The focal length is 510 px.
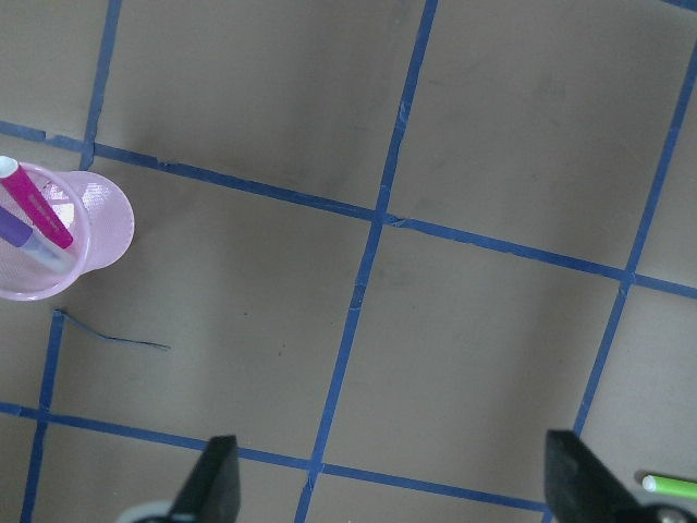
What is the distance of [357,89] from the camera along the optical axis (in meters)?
0.421

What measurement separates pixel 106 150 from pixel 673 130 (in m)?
0.487

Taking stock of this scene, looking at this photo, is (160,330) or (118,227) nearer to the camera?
(118,227)

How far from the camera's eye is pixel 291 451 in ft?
1.538

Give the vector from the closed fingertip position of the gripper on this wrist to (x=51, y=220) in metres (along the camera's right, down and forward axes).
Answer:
(-0.215, -0.085, 0.183)

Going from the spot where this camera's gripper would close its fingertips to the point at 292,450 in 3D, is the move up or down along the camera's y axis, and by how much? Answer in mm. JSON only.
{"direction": "down", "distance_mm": 117}

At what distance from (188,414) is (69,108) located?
27.8 cm

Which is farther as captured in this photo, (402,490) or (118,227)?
(402,490)

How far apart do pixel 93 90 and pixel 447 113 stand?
0.290m

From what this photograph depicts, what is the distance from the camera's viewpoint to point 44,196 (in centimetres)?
35.6

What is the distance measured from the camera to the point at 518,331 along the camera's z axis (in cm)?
46.6

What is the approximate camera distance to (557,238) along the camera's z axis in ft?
1.490

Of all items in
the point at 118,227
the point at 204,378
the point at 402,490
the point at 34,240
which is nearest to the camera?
the point at 34,240

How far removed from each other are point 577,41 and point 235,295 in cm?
36.4

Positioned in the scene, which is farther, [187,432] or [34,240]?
[187,432]

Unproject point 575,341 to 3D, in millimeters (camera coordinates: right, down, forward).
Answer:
(209, 74, 471)

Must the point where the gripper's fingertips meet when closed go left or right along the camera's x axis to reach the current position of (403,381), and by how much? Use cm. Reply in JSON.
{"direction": "right", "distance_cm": 3.7}

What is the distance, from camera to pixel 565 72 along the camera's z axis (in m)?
0.431

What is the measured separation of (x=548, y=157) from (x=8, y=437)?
0.537m

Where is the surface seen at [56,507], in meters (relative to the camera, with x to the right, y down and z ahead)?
(-0.270, 0.225, 0.460)

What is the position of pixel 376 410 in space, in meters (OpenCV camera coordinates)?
(0.024, 0.137, 0.468)

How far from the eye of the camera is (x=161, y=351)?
1.459 feet

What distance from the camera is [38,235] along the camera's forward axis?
0.354 m

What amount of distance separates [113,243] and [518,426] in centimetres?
39.3

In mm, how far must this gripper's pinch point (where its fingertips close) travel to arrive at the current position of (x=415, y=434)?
335

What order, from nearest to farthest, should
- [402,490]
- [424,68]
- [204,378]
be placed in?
[424,68] → [204,378] → [402,490]

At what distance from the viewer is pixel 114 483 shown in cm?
46.1
